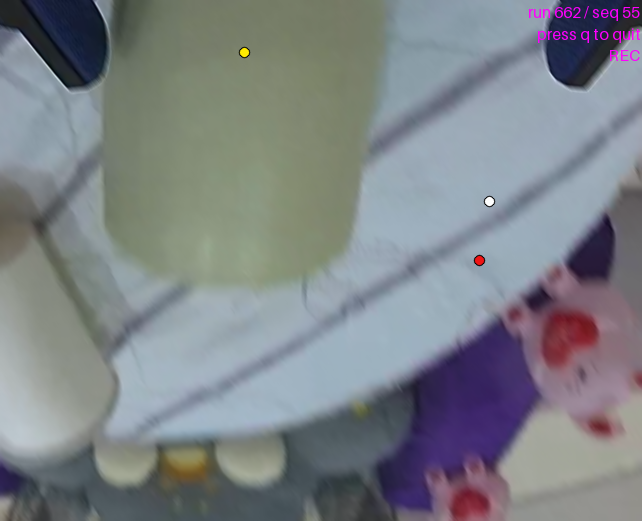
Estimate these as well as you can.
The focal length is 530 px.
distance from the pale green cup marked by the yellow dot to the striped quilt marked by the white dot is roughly 0.140 m
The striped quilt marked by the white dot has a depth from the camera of 0.215 m.
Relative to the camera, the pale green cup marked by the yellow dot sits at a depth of 0.107 m.
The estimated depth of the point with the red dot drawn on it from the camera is 0.237 m.
